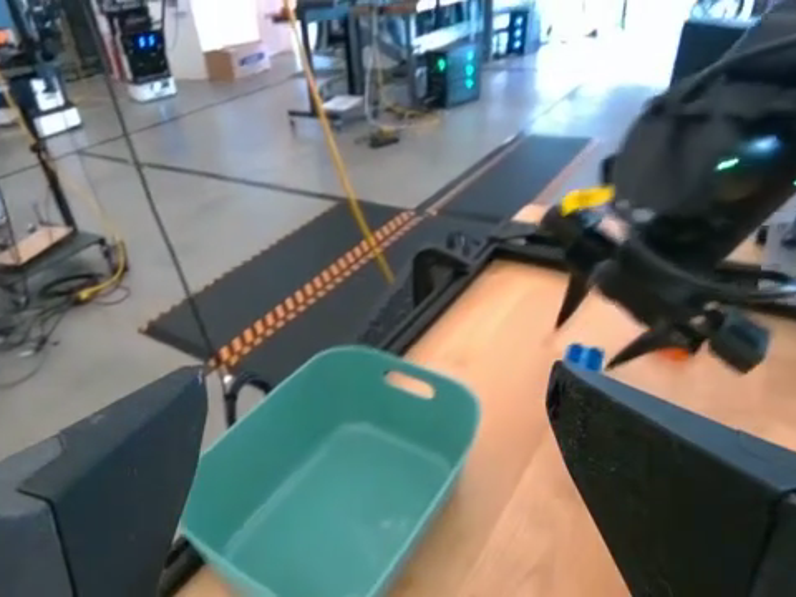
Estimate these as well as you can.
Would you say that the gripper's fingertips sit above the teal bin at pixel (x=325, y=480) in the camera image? Yes.
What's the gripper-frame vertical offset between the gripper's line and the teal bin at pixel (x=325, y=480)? Offset is 227 millimeters down.
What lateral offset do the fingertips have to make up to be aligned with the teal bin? Close to 13 millimeters to the left.
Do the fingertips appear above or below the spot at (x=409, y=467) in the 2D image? The fingertips appear above the spot at (x=409, y=467) in the 2D image.
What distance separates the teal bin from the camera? About 435 millimeters from the camera.
